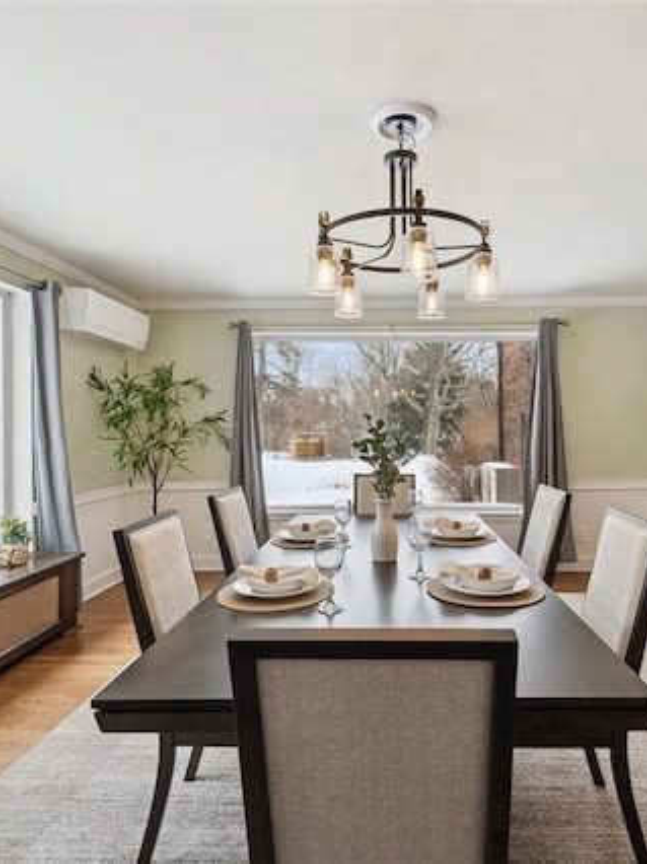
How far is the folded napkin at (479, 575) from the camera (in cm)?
190.2
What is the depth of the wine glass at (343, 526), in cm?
255.7
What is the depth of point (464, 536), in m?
2.715
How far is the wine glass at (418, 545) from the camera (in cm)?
209.5
